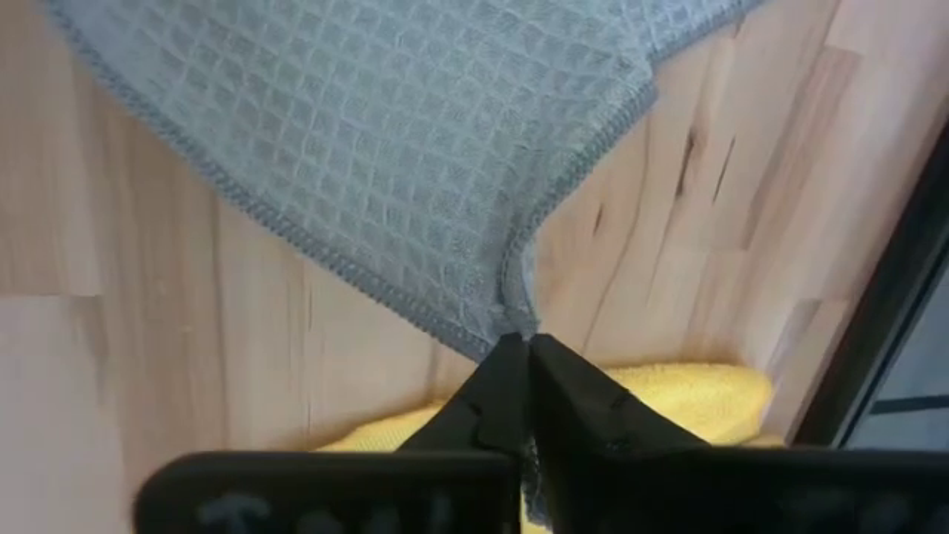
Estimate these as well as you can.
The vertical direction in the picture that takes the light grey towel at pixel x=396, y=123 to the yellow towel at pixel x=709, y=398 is down.
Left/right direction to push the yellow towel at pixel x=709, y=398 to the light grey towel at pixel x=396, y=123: left.
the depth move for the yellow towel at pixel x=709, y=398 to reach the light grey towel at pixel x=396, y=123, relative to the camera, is closer
